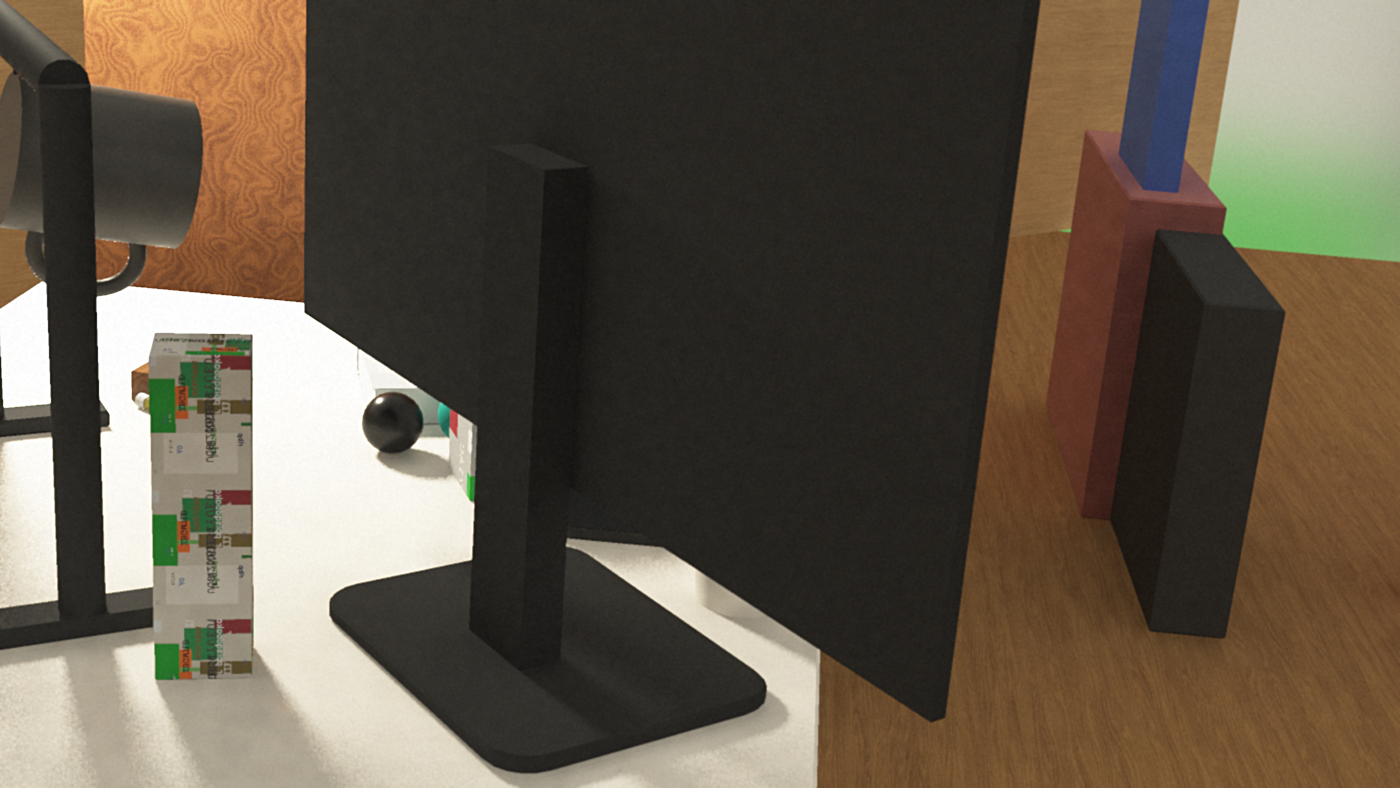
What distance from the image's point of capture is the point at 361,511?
1.204 metres

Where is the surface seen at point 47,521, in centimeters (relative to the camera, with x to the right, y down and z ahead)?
(-40.0, 7.8, 115.3)

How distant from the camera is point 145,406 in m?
1.340

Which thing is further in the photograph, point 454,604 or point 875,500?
point 454,604

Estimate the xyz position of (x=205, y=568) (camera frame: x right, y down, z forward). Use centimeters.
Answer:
(-25.2, 8.9, 96.0)

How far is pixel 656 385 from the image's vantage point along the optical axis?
900 millimetres

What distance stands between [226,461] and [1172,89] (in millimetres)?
2682

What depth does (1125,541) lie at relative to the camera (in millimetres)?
3347

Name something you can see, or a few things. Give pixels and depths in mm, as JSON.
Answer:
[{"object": "ball", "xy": [392, 422], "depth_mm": 1278}, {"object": "mug", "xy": [126, 166], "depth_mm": 1048}]

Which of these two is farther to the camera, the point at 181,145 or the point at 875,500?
the point at 181,145

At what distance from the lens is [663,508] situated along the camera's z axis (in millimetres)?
909

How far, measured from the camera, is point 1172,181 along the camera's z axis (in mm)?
3385

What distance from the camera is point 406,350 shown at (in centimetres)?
111.3

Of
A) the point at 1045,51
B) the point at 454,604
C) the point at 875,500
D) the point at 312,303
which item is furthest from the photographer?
the point at 1045,51

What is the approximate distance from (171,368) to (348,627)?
0.192m

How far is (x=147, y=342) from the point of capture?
1.489m

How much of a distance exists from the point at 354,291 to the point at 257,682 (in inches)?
11.00

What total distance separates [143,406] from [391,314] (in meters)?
0.311
